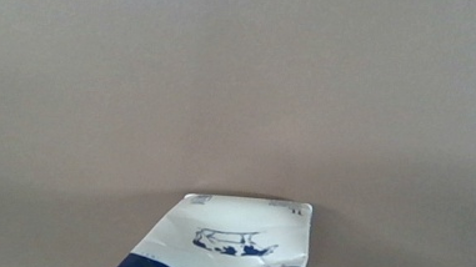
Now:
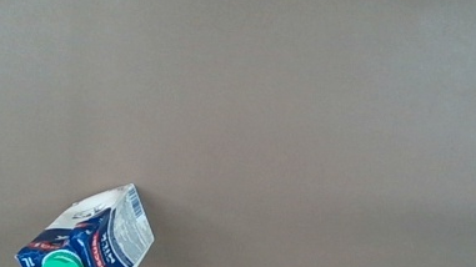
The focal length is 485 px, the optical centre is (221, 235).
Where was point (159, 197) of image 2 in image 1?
[343, 209]
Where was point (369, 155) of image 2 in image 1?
out of view
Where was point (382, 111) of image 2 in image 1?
out of view
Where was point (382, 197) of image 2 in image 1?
out of view
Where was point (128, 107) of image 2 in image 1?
[322, 27]
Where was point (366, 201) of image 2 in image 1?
out of view
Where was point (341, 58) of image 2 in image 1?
out of view
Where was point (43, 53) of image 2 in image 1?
out of view
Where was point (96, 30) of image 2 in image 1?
out of view
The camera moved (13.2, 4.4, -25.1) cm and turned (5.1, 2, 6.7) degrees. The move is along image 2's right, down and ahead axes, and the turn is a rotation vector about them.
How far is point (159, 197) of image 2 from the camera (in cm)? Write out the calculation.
Same point in image 1: (343, 209)
Lens distortion: small
Corrected for the turn = (343, 209) rotated by (-5.1, -2, -6.7) degrees = (324, 239)
Parallax in x = 324 − 159 = 165 px
Pixels from centre = 324 − 221 = 103 px
Depth = (focal length × move right − pixels from centre × move ahead) ÷ parallax = (485 × 13.2 − 103 × (-25.1)) ÷ 165 = (6402 − (-2585.3)) ÷ 165 = 8987.3 ÷ 165 = 54.5 cm
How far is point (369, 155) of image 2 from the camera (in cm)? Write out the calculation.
Same point in image 1: out of view, so can't triangulate
Depth ≈ 52.6 cm
